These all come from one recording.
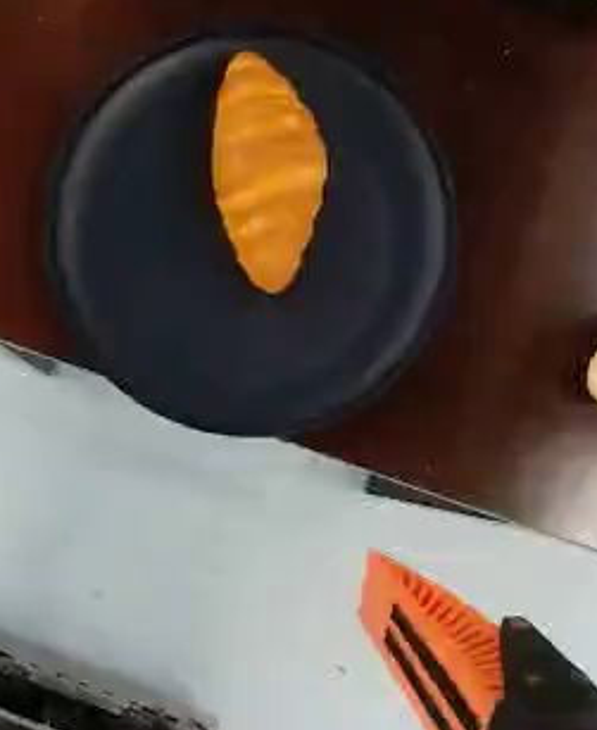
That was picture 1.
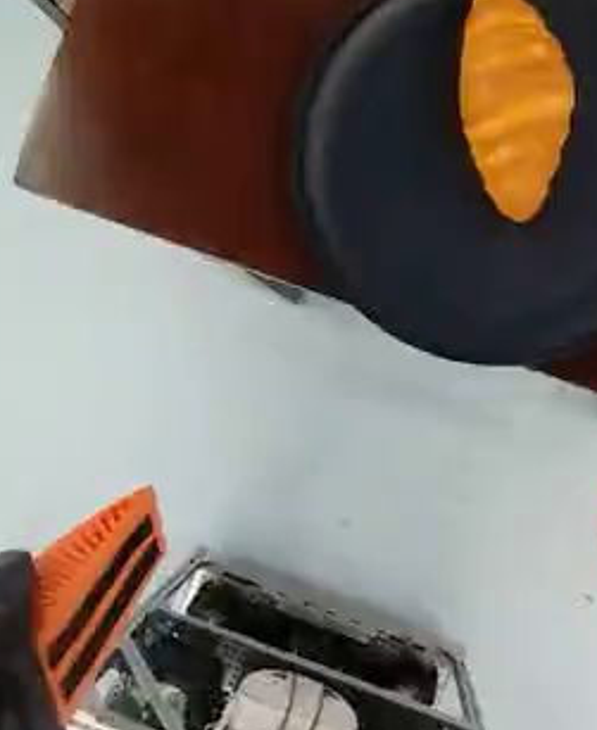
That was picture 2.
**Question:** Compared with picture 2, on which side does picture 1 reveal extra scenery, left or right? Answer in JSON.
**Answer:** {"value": "right"}

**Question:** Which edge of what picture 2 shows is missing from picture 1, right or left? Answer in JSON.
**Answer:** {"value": "left"}

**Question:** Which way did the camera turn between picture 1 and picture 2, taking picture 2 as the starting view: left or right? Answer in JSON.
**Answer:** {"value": "right"}

